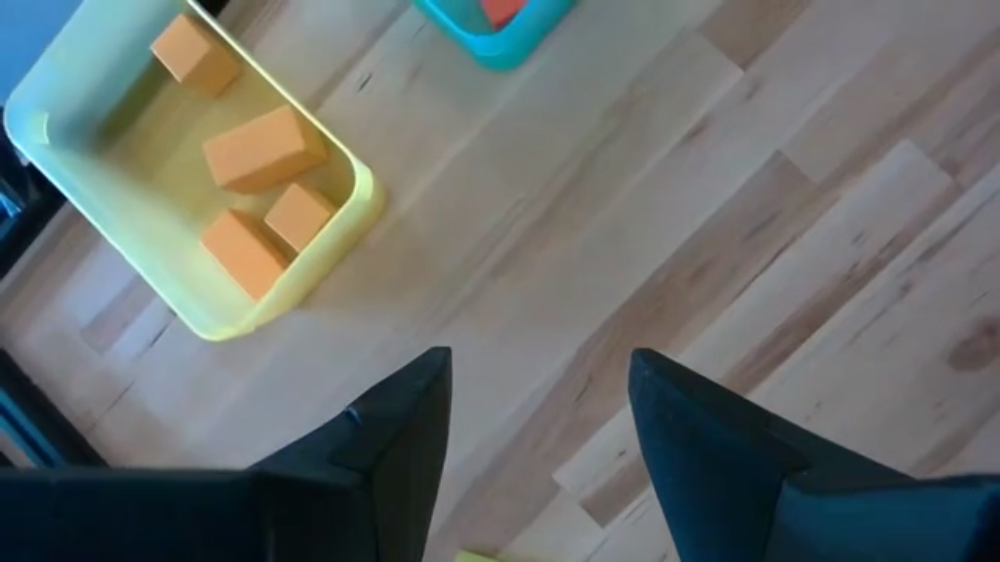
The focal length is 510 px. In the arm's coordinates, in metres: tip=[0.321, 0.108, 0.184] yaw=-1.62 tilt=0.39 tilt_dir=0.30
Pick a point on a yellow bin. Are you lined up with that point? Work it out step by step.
Yellow bin: pixel (203, 319)
Going straight down, the gripper lands at: (567, 322)
Offset right in the picture ≈ -0.195 m
Offset up in the picture ≈ 0.003 m
Picture right, in the arm's axes = (cos(yaw), sin(yaw)) = (cos(-1.62), sin(-1.62)) = (-0.049, -0.999)
Picture up, in the arm's axes = (-sin(yaw), cos(yaw)) = (0.999, -0.049)
Move = offset right × picture right + offset up × picture up = -0.195 × (-0.049, -0.999) + 0.003 × (0.999, -0.049) = (0.013, 0.195) m
Target = tip + move = (0.321, 0.108) + (0.013, 0.195) = (0.334, 0.303) m
Distance to move = √(0.013² + 0.195²) = 0.195 m
Lined up (within 0.02 m)? 0.195 ≥ 0.02, so no
